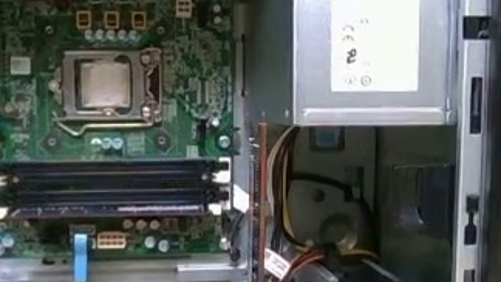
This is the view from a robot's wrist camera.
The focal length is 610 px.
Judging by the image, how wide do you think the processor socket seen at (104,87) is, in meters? I'd estimate 0.050 meters.
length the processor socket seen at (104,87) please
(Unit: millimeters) I'd guess 72 millimeters.
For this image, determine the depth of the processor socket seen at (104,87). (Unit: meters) Roughly 0.413 meters.
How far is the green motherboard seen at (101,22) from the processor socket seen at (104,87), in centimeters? I get 4.4 centimeters.
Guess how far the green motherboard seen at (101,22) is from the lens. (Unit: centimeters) Estimated at 41.3 centimeters.
